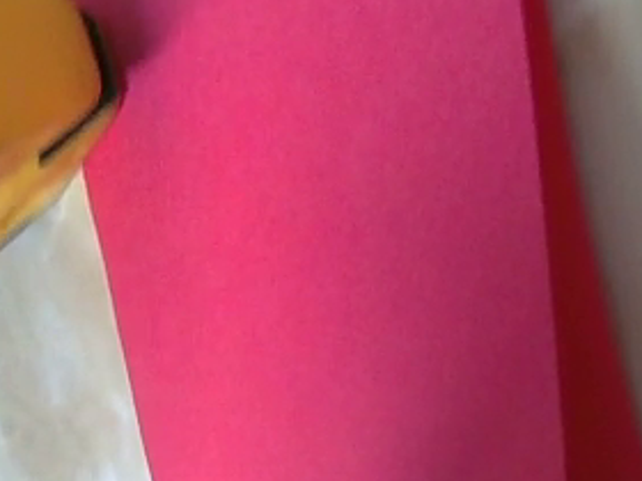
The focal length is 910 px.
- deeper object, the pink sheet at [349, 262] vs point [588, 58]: The pink sheet at [349, 262].
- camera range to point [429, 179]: 9 centimeters.
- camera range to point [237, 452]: 13 centimeters.
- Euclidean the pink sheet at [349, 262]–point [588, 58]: 4 centimeters.
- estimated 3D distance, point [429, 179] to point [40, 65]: 5 centimeters.
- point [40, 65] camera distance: 12 centimeters.
